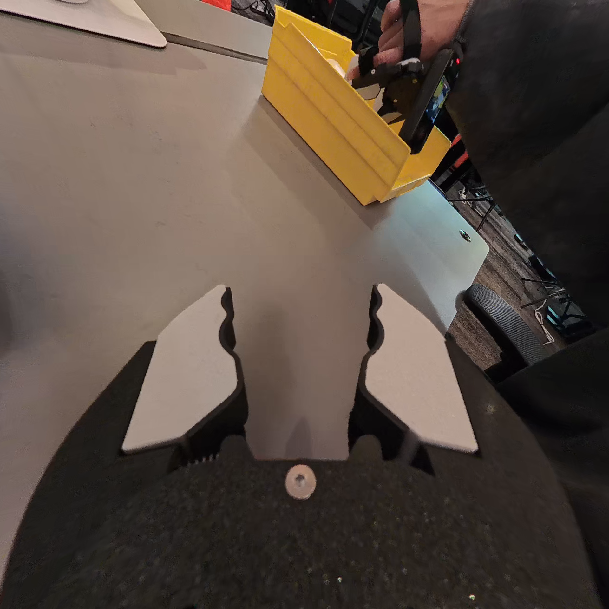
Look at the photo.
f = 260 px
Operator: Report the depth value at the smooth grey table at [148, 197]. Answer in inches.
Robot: Close to 9.1 inches.
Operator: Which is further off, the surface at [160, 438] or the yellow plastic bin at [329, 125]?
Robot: My answer is the yellow plastic bin at [329, 125].
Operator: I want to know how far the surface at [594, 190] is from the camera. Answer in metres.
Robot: Roughly 0.266 metres from the viewpoint.
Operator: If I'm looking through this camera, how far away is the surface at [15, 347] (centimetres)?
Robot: Approximately 14.3 centimetres.
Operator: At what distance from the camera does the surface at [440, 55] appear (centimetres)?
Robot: That's 31.9 centimetres.
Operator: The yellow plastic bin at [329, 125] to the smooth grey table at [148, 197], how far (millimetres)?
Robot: Around 287 millimetres, point to point.
